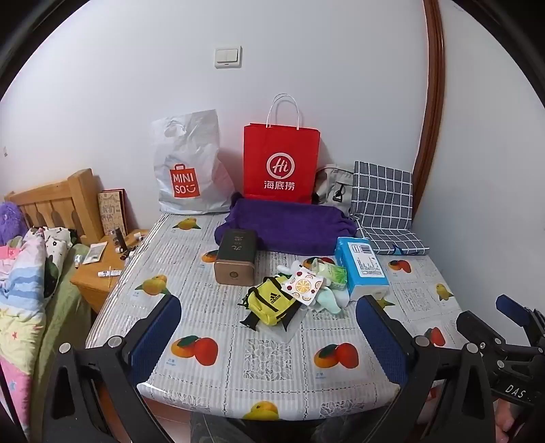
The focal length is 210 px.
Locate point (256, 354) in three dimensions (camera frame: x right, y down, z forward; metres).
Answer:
(-0.021, 0.196, 0.312)

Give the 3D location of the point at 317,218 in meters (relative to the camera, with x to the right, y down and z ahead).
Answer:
(0.155, -0.059, 0.654)

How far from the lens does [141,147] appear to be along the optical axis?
657 millimetres

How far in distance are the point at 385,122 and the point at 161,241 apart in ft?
2.86

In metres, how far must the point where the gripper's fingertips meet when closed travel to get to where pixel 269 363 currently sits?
0.24

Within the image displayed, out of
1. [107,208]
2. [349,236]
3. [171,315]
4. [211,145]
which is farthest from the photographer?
[107,208]

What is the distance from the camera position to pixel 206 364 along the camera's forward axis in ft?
0.93

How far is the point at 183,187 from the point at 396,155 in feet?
2.63

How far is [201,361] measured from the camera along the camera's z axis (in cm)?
28.8

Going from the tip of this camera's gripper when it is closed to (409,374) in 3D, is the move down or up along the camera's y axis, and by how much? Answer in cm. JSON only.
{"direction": "down", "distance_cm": 1.6}

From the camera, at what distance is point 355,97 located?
57.9 centimetres

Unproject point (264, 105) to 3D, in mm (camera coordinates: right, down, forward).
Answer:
(-17, -441, 606)

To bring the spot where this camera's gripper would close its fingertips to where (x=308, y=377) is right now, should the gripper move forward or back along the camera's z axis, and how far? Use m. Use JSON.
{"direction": "forward", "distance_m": 0.148}

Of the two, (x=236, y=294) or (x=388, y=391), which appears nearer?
(x=388, y=391)

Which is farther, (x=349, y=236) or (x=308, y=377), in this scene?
(x=349, y=236)

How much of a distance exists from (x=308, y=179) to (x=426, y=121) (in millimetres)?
602

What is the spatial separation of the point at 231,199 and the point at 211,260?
24.8cm

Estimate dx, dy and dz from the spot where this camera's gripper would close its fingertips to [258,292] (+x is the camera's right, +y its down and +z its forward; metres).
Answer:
(-0.019, 0.068, 0.250)

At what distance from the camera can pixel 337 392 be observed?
0.25 metres

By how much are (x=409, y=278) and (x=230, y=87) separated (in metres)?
0.81

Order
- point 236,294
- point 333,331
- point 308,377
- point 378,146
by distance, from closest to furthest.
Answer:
point 308,377, point 333,331, point 236,294, point 378,146

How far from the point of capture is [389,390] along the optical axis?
0.24 meters

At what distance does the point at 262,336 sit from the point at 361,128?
742mm

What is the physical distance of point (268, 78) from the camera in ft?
1.81

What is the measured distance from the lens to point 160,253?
491mm

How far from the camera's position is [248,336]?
338 millimetres
